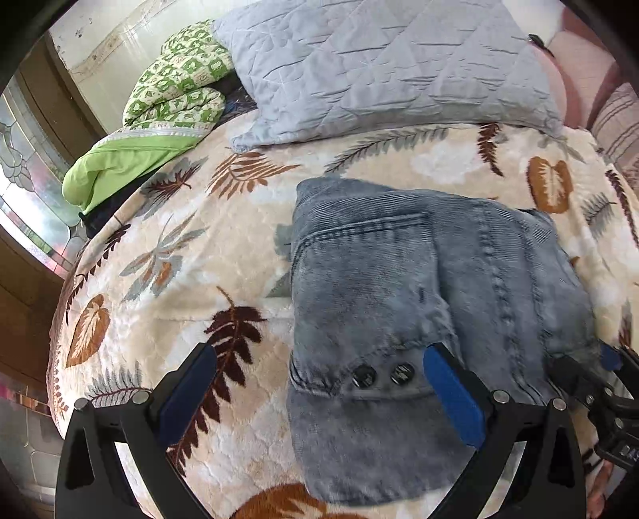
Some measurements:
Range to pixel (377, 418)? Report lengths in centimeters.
approx. 11.5 centimeters
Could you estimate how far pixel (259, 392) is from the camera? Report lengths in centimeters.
approx. 17.6 centimeters
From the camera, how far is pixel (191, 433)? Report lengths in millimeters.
approx. 162 millimeters
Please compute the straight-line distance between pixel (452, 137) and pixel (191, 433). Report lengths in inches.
approx. 19.4 inches
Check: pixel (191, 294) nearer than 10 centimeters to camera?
no
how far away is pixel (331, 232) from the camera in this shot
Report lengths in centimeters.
approx. 17.0 centimeters
